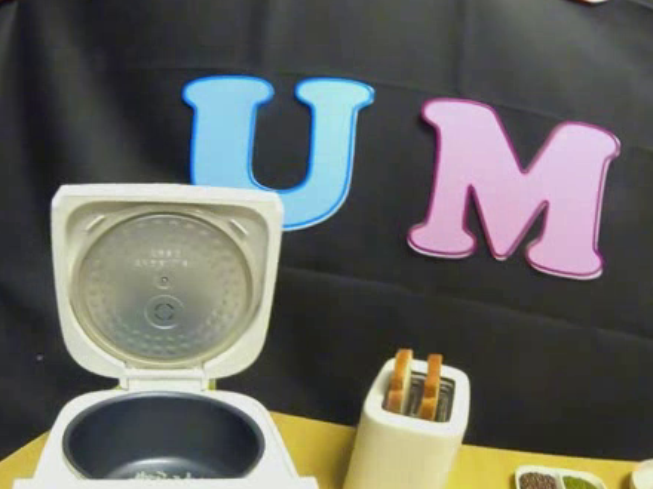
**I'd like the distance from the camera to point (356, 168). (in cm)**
79.8 cm

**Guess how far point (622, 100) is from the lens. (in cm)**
72.1 cm

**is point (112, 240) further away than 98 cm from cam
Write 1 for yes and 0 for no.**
0

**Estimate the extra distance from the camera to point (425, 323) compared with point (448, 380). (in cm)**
17.5 cm

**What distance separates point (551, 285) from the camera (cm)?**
75.7 cm

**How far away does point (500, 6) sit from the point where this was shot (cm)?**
73.3 cm

